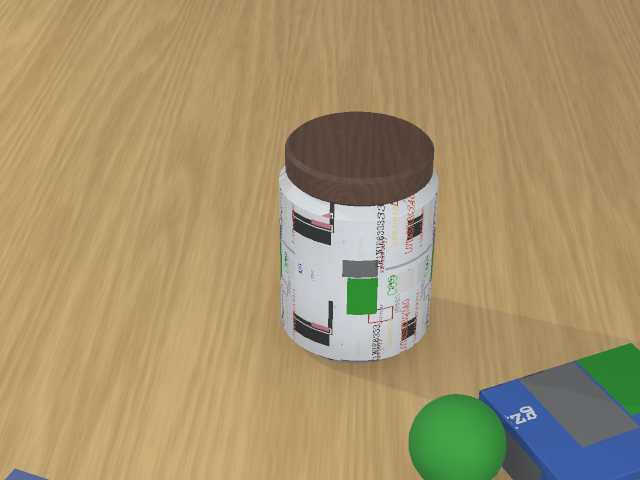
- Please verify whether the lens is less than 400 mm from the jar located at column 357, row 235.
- No
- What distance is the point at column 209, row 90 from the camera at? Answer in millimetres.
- 851 mm
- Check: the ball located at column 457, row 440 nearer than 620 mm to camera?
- Yes
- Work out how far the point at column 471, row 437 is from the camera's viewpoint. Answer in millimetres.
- 484 mm
